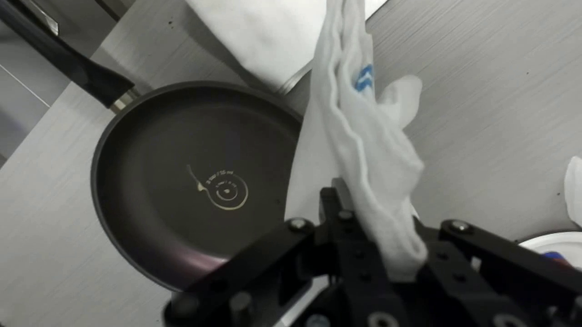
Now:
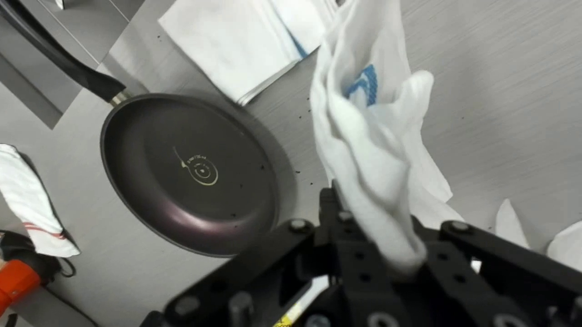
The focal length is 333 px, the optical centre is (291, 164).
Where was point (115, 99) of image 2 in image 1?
[118, 102]
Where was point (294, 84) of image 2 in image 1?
hidden
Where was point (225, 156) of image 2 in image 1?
[255, 170]
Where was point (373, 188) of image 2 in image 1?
moved
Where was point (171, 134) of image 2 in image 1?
[183, 152]
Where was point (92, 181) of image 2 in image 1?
[57, 241]
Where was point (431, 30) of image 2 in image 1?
out of view
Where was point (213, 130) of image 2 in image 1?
[242, 137]
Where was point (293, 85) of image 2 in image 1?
hidden
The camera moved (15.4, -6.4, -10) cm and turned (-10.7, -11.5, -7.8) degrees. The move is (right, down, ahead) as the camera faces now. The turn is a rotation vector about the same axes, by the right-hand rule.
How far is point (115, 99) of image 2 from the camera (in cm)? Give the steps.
Same point in image 1: (118, 102)
Lens distortion: small
Corrected for the turn = (118, 102) rotated by (10.7, 11.5, 7.8) degrees = (202, 24)
Disparity in x = 202 − 115 = 87 px
Pixels from centre = 202 − 291 = -89 px
Depth = (focal length × move right − pixels from centre × move ahead) ÷ disparity = (333 × 15.4 − (-89) × (-10)) ÷ 87 = (5128.2 − 890) ÷ 87 = 4238.2 ÷ 87 = 48.7 cm
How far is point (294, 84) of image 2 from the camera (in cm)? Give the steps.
Same point in image 1: hidden, so can't triangulate
Depth ≈ 44.0 cm
